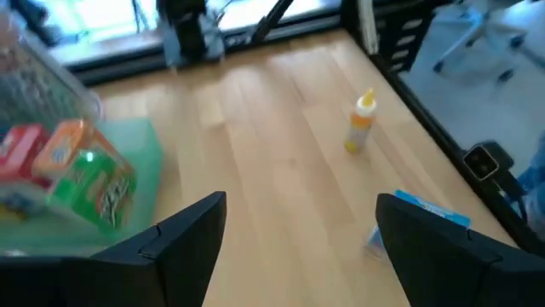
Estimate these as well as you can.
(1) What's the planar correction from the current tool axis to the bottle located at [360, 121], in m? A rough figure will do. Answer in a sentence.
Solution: The in-plane displacement from the gripper axis to the bottle located at [360, 121] amounts to 0.11 m right and 0.03 m down.
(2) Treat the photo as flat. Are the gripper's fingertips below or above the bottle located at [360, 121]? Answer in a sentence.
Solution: The gripper's fingertips appear below the bottle located at [360, 121] in the photo.
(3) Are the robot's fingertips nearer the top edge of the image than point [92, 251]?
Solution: Yes.
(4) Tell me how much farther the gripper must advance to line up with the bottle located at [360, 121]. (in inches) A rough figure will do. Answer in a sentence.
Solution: Ignoring sideways offset, the bottle located at [360, 121] is ahead of the fingertips along the approach axis by 12 in.
